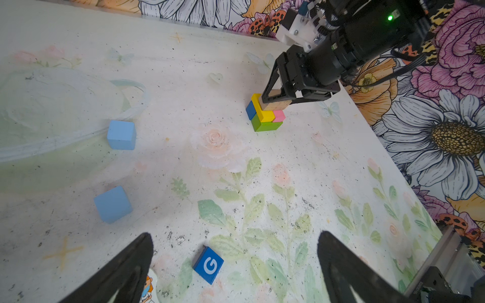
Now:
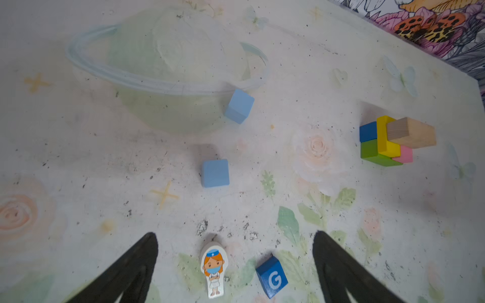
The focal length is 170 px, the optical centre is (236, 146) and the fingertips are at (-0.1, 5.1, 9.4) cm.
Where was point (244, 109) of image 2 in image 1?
[127, 135]
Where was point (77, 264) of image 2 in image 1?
out of view
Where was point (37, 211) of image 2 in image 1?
out of view
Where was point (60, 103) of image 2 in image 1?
out of view
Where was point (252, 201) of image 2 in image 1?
[169, 210]
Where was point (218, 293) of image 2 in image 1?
out of view
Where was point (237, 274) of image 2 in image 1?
[174, 283]
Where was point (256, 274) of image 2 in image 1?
[194, 272]
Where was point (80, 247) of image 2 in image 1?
out of view
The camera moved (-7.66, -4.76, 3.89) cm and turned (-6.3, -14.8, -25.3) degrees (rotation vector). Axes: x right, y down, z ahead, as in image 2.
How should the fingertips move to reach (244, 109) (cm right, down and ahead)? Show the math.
In image 1: (127, 135)
Lens distortion: small
With the camera's turn undone = (127, 135) rotated by (6.3, 14.8, 25.3) degrees = (195, 86)
Disparity in x = 195 − 244 = -49 px
Pixels from centre = 195 − 236 = -41 px
Depth = (focal length × move right − pixels from centre × move ahead) ÷ disparity = (170 × (-7.66) − (-41) × 3.89) ÷ (-49) = (-1302.2 − (-159.49)) ÷ (-49) = -1142.71 ÷ (-49) = 23.3 cm
Right of the camera ≈ 1.1 cm
Down from the camera ≈ -4.7 cm
Offset = (right, down, depth) − fingertips = (1.1, -4.7, 23.3) − (-0.1, 5.1, 9.4) = (1.2, -9.8, 13.9) cm
Between the fingers? no
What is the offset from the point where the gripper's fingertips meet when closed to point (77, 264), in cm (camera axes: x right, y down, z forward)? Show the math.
In image 1: out of view, so can't triangulate
Depth ≈ 17.2 cm
Right of the camera ≈ -16.1 cm
Down from the camera ≈ 11.3 cm
Offset = (right, down, depth) − fingertips = (-16.1, 11.3, 17.2) − (-0.1, 5.1, 9.4) = (-16.0, 6.2, 7.8) cm
Between the fingers? no
